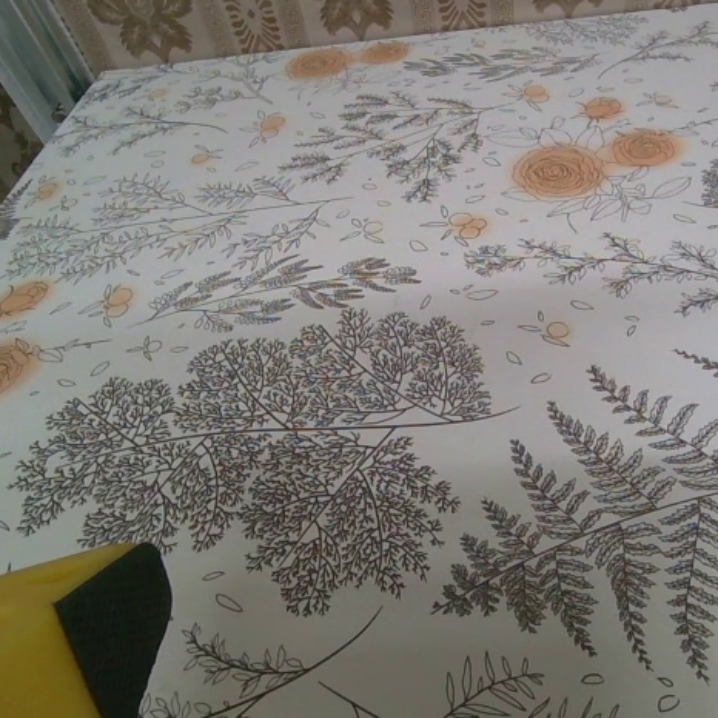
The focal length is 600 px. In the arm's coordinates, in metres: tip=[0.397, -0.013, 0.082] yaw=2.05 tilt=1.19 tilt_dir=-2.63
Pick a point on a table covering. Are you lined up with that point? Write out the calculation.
Table covering: at (458, 341)
Going straight down, the gripper lands at: (482, 677)
Offset right in the picture ≈ -0.004 m
Offset up in the picture ≈ 0.106 m
Picture right, in the arm's axes = (cos(yaw), sin(yaw)) = (cos(2.05), sin(2.05)) = (-0.461, 0.887)
Picture up, in the arm's axes = (-sin(yaw), cos(yaw)) = (-0.887, -0.461)
Move = offset right * picture right + offset up * picture up = -0.004 * (-0.461, 0.887) + 0.106 * (-0.887, -0.461) = (-0.092, -0.052) m
Goal = tip + move = (0.397, -0.013) + (-0.092, -0.052) = (0.305, -0.065) m
Distance to move = sqrt((-0.092)^2 + (-0.052)^2) = 0.106 m
Lined up (within 0.02 m)? 0.106 >= 0.02, so no
